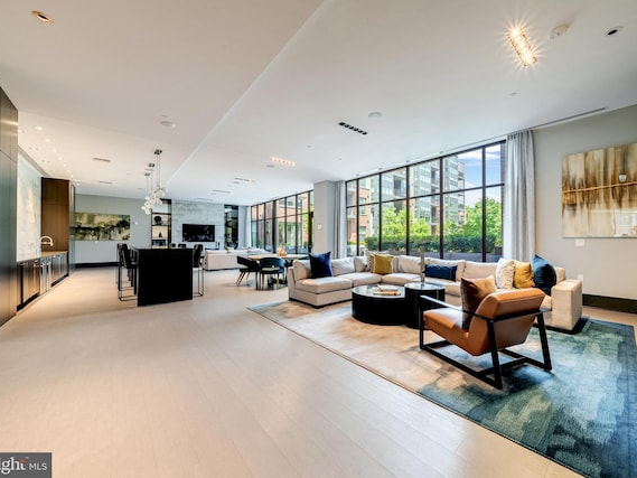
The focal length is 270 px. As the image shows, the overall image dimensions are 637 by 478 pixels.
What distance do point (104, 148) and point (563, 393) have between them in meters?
8.89

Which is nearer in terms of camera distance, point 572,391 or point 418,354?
point 572,391

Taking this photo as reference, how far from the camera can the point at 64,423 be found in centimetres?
197

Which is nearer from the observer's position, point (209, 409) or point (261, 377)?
point (209, 409)

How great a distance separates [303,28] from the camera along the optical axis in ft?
9.14

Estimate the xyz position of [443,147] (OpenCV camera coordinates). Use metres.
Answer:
(2.93, -2.12, 6.17)

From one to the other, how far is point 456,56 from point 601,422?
3.65 metres

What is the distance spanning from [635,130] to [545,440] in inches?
216

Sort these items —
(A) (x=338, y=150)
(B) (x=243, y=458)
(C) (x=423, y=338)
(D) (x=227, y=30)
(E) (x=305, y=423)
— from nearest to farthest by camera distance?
(B) (x=243, y=458) < (E) (x=305, y=423) < (D) (x=227, y=30) < (C) (x=423, y=338) < (A) (x=338, y=150)

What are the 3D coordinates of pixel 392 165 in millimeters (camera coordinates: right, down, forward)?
(2167, -2129, 7787)

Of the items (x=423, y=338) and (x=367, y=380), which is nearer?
(x=367, y=380)

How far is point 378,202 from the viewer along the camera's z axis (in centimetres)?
872

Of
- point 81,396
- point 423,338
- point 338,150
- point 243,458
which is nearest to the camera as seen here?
point 243,458

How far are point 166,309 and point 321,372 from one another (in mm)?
3787

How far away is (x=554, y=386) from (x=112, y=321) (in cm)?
566

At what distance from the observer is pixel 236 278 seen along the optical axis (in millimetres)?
9193

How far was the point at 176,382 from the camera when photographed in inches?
99.1

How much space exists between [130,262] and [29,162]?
3.88m

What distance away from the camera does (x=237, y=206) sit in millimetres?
17128

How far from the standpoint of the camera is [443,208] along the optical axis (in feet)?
22.5

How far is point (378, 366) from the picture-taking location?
2682 millimetres

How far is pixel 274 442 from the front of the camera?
1.72m

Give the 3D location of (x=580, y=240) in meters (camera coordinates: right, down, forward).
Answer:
(4.81, 0.02, 4.74)
